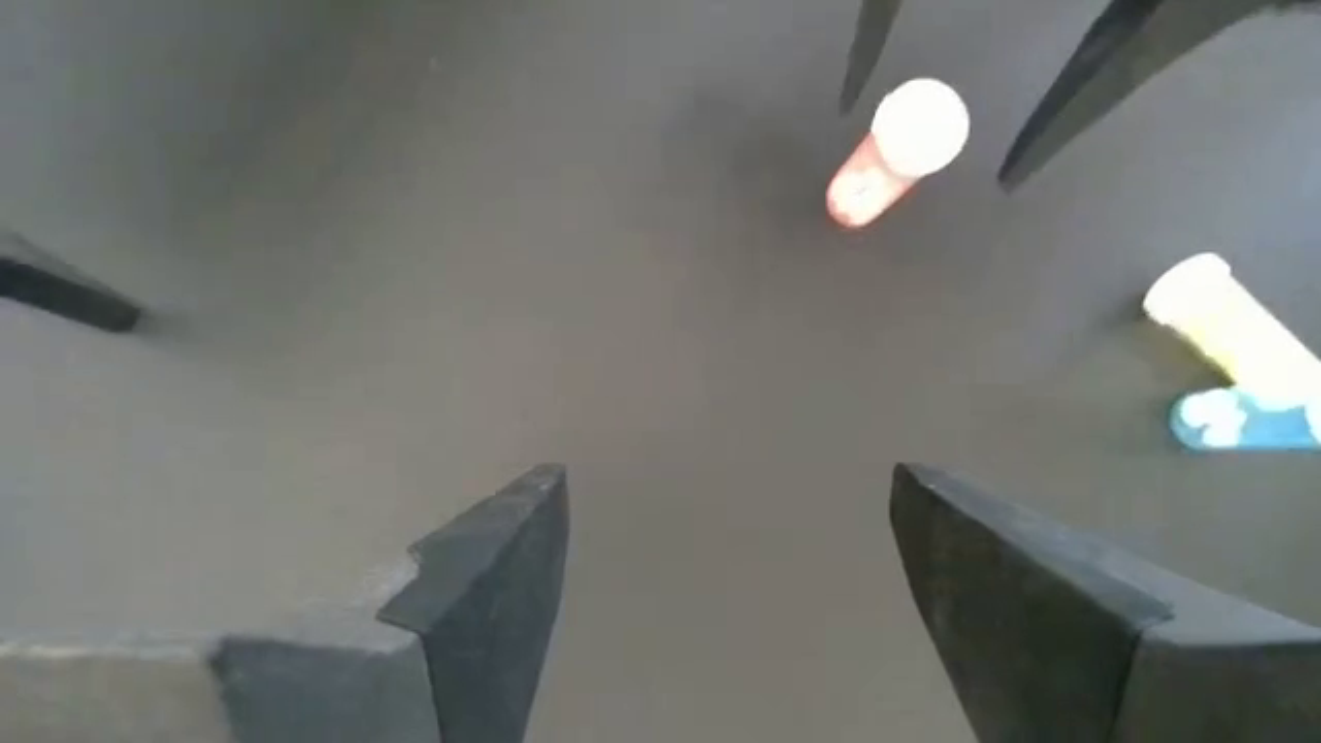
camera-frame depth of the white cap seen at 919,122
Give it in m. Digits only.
0.200
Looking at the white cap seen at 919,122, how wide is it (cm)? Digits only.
2.8
